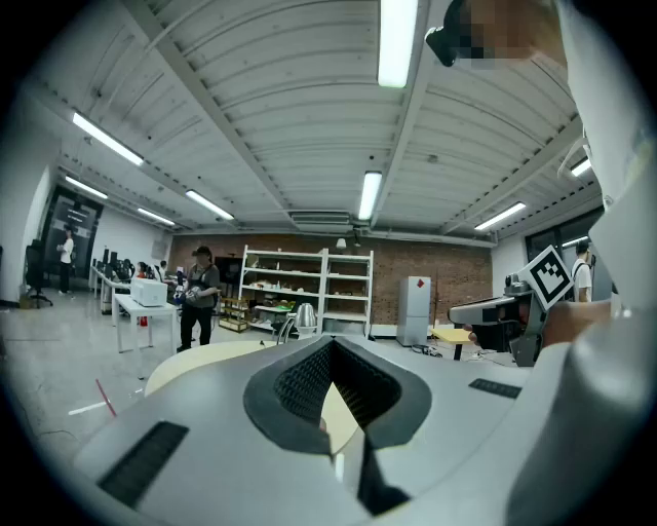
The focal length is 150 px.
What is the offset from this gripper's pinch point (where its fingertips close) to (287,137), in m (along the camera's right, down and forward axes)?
(-0.514, -1.549, 1.425)

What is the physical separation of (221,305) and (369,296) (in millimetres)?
3809

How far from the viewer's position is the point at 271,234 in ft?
13.766

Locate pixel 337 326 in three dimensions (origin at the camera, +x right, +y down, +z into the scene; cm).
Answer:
(15.7, 143.2, 327.5)

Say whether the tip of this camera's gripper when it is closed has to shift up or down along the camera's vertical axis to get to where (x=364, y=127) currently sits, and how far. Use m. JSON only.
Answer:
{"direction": "up", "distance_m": 1.510}

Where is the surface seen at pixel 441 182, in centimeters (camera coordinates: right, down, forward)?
(176.8, -125.5, 198.5)

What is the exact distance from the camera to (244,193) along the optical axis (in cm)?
278.0

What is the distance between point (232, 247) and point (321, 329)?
3.548m

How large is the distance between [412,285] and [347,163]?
103.14 inches

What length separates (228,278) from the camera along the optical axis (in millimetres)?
3747

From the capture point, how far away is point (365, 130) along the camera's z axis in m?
1.396

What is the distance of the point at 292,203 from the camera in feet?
10.518

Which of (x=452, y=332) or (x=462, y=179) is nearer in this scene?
(x=452, y=332)

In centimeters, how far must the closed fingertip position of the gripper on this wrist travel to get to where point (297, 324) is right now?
29.3

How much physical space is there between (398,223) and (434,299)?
2.133 metres

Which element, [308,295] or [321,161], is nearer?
[321,161]

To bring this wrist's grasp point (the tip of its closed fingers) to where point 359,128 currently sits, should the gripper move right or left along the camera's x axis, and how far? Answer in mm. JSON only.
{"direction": "right", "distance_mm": 317}

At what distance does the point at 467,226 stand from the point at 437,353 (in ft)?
10.574

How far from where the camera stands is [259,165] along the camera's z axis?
1.980 metres

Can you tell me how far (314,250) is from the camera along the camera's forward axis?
3.989 meters

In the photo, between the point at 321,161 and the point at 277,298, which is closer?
the point at 321,161

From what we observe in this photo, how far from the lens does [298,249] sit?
403.7 centimetres

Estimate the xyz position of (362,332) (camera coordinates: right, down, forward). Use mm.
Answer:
(740, 1603, 3285)

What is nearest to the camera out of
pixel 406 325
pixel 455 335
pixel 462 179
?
pixel 455 335

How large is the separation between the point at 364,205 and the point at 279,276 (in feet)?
8.771

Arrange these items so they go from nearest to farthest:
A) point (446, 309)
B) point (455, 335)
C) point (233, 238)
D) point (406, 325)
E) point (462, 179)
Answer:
point (455, 335) → point (462, 179) → point (406, 325) → point (446, 309) → point (233, 238)

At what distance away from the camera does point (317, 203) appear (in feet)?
10.346
